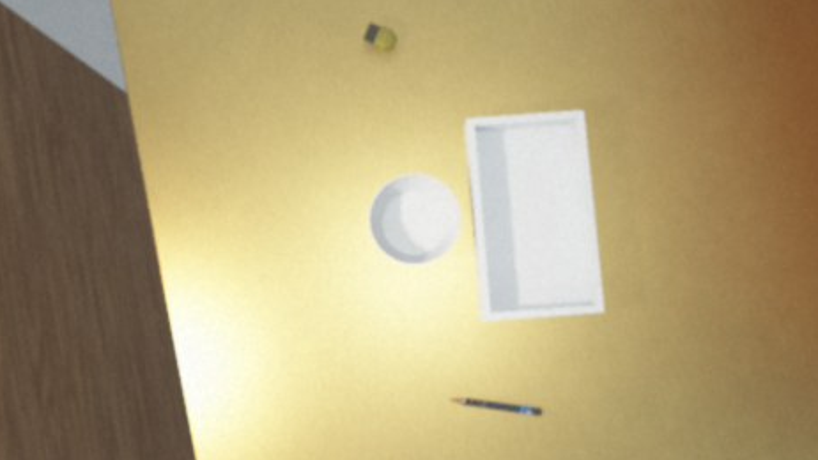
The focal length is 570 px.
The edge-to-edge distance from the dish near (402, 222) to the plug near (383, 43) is 14.0 centimetres.
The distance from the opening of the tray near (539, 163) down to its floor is 2.2 centimetres.
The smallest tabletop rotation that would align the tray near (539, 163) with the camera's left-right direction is 86°.
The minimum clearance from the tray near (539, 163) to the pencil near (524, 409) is 7.7 centimetres.
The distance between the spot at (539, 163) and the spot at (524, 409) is 24.5 centimetres.
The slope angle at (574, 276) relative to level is 0°.
